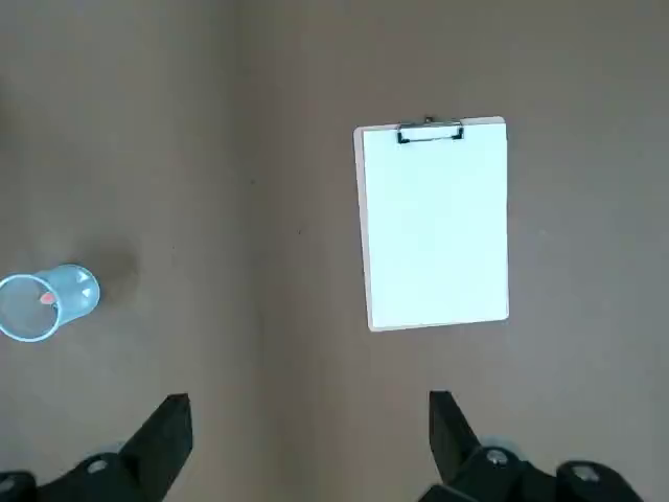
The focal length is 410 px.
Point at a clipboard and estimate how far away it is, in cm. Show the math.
Pixel: (431, 175)
Endpoints: (428, 117), (444, 325)
Apparent size = √((444 − 428)² + (325 − 117)²) = 209 px
Physical size ≈ 31.5 cm
Depth = focal length × physical size ÷ apparent size = 410 × 31.5 ÷ 209 = 61.8 cm
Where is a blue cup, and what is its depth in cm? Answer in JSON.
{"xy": [43, 300], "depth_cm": 53.8}
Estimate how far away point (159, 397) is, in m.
0.637
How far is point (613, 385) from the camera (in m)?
0.652
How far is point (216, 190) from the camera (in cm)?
59.5
